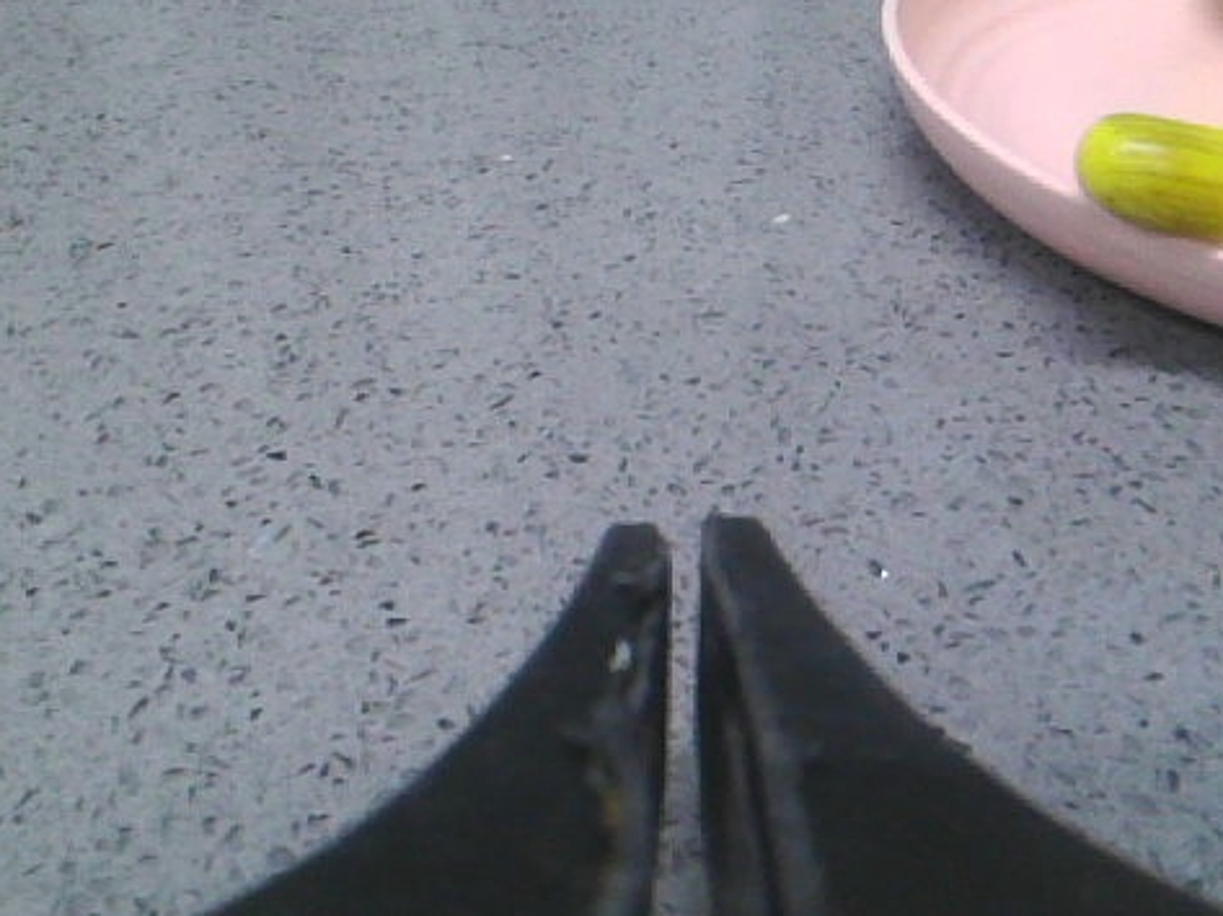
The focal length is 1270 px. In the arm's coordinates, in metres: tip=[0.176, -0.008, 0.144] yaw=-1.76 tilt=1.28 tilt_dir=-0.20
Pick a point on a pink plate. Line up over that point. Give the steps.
Pink plate: at (1045, 19)
Spot straight below the gripper: (652, 894)
Offset right in the picture ≈ 0.095 m
Offset up in the picture ≈ 0.227 m
Picture right, in the arm's axes = (cos(yaw), sin(yaw)) = (cos(-1.76), sin(-1.76)) = (-0.188, -0.982)
Picture up, in the arm's axes = (-sin(yaw), cos(yaw)) = (0.982, -0.188)
Move = offset right × picture right + offset up × picture up = 0.095 × (-0.188, -0.982) + 0.227 × (0.982, -0.188) = (0.205, -0.136) m
New position = tip + move = (0.176, -0.008) + (0.205, -0.136) = (0.381, -0.144) m
Distance to move = √(0.205² + (-0.136)²) = 0.246 m
Lined up before moving (within 0.02 m)? 0.246 ≥ 0.02, so no
